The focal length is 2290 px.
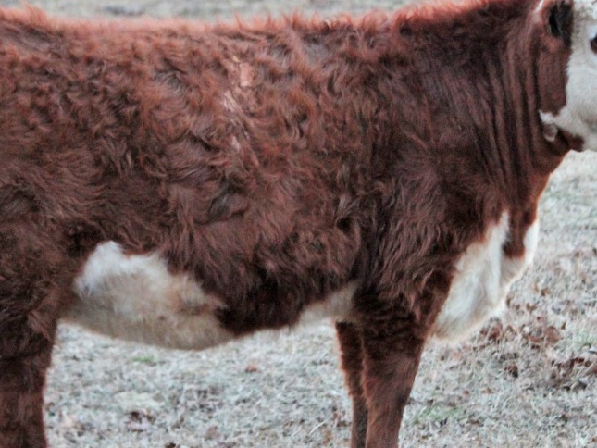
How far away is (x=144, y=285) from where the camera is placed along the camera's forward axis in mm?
9004

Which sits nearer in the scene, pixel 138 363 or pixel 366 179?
pixel 366 179

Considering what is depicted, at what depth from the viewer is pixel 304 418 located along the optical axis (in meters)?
12.3

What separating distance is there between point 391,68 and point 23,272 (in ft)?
6.75

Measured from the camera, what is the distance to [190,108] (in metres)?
9.07

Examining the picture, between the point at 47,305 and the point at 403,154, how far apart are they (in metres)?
1.73

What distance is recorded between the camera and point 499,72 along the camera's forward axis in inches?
404

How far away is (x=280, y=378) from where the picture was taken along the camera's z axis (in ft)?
43.7

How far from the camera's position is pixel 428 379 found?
12.8 meters

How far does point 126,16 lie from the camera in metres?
31.3

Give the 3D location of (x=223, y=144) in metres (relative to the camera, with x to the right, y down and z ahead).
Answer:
(-0.30, -0.31, 9.07)

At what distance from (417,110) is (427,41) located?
0.54m

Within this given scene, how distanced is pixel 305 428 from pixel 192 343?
261 cm

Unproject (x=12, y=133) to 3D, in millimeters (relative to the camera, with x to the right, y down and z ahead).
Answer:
(-1094, -345, 8732)

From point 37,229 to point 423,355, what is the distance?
5.08 m

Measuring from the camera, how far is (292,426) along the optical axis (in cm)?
1220

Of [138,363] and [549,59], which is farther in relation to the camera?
[138,363]

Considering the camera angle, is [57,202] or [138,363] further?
[138,363]

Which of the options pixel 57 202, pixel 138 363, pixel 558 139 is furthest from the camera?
pixel 138 363

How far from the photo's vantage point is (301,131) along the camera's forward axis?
938 cm

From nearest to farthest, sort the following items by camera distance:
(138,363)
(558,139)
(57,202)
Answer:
(57,202) < (558,139) < (138,363)

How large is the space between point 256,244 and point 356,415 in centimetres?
180

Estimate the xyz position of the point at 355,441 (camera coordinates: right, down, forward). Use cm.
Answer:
(27, 102, 1070)
